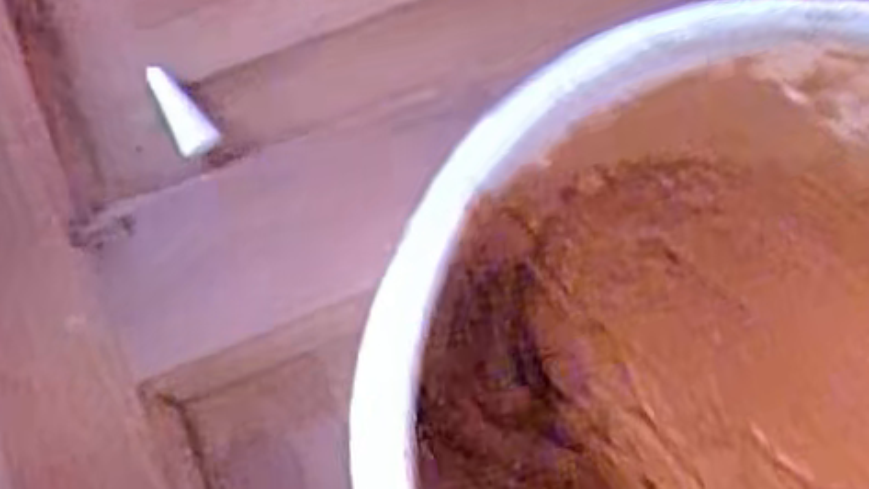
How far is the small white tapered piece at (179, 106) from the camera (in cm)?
46.1
